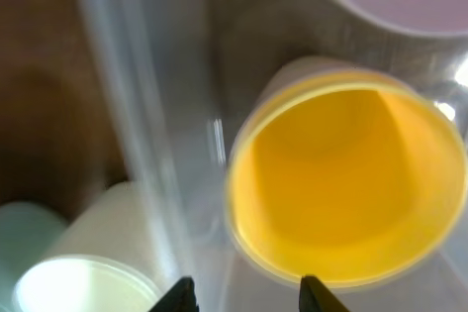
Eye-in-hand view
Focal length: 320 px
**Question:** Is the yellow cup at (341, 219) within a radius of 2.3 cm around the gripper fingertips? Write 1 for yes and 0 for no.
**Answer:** 0

